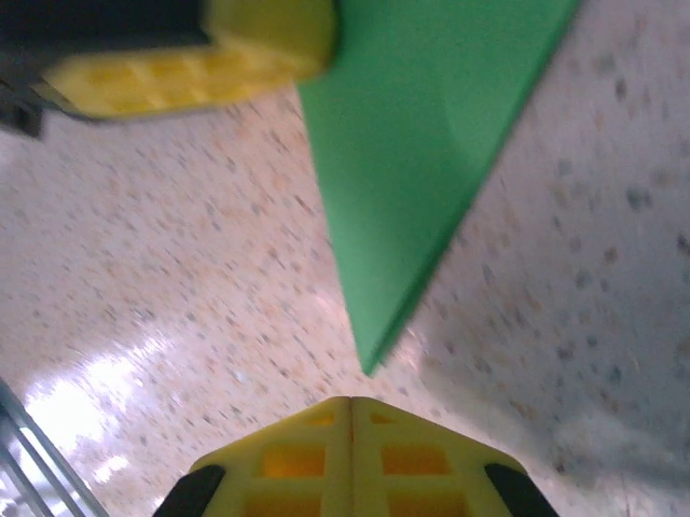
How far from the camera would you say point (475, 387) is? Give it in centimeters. 10.3
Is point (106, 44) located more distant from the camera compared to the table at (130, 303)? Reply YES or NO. NO
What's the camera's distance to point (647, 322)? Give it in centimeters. 8.2
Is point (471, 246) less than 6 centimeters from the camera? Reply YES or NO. NO
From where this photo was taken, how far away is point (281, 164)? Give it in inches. 4.9
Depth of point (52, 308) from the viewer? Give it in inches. 8.5
